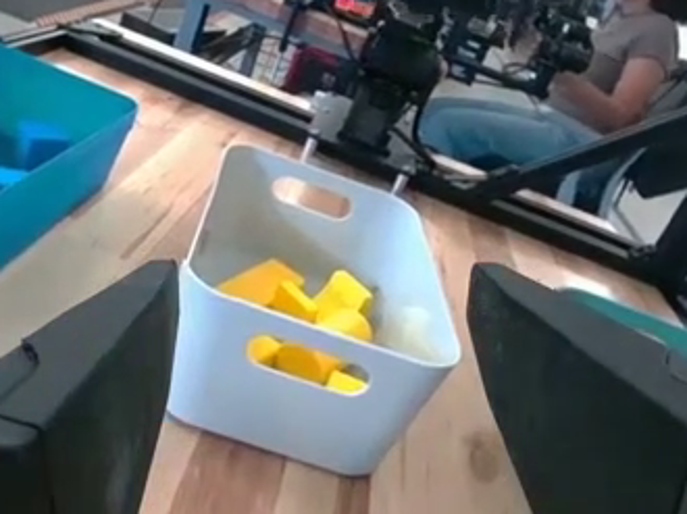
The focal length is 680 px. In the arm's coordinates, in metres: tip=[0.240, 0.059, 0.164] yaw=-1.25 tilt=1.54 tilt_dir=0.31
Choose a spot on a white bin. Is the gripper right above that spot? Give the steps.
White bin: pixel (327, 429)
Going straight down, the gripper lands: below the image
Offset right in the image: about 0.069 m
Offset up in the image: about 0.157 m
Image right, in the arm's axes = (cos(yaw), sin(yaw)) = (cos(-1.25), sin(-1.25)) = (0.315, -0.949)
Image up, in the arm's axes = (-sin(yaw), cos(yaw)) = (0.949, 0.315)
Move = offset right * image right + offset up * image up = 0.069 * (0.315, -0.949) + 0.157 * (0.949, 0.315) = (0.171, -0.016) m
Goal = tip + move = (0.240, 0.059) + (0.171, -0.016) = (0.411, 0.043) m
Distance to move = sqrt(0.171^2 + (-0.016)^2) = 0.172 m
Lined up (within 0.02 m)? 0.172 >= 0.02, so no
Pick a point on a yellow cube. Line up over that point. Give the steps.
Yellow cube: pixel (342, 296)
Going straight down, the gripper lands: below the image
Offset right in the image: about 0.090 m
Offset up in the image: about 0.287 m
Image right, in the arm's axes = (cos(yaw), sin(yaw)) = (cos(-1.25), sin(-1.25)) = (0.315, -0.949)
Image up, in the arm's axes = (-sin(yaw), cos(yaw)) = (0.949, 0.315)
Move = offset right * image right + offset up * image up = 0.090 * (0.315, -0.949) + 0.287 * (0.949, 0.315) = (0.301, 0.005) m
Goal = tip + move = (0.240, 0.059) + (0.301, 0.005) = (0.541, 0.064) m
Distance to move = sqrt(0.301^2 + 0.005^2) = 0.301 m
Lined up before the move (within 0.02 m)? 0.301 >= 0.02, so no
